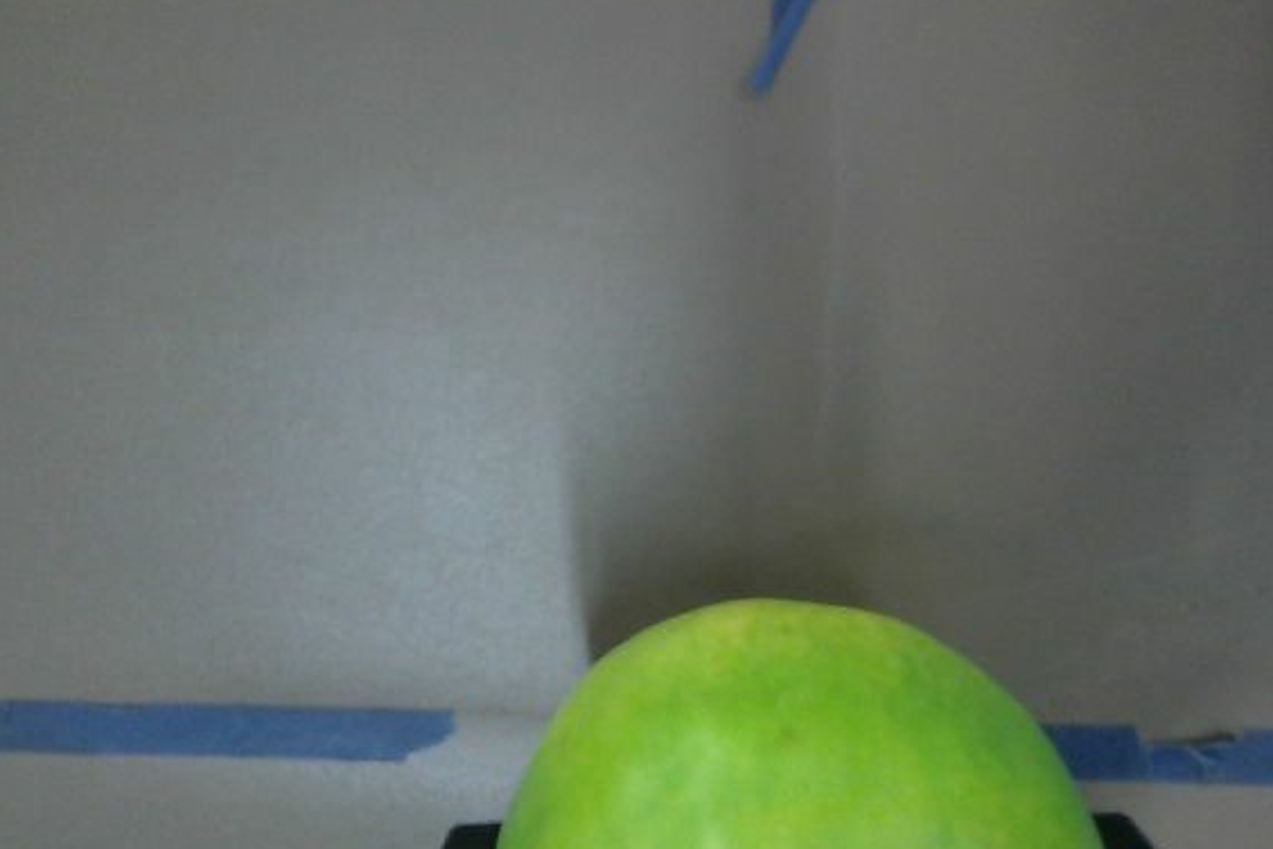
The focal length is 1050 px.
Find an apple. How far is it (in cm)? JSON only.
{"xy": [784, 814], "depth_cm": 11.9}
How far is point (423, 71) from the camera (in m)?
0.147
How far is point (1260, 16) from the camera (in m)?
0.136
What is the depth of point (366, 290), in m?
0.156
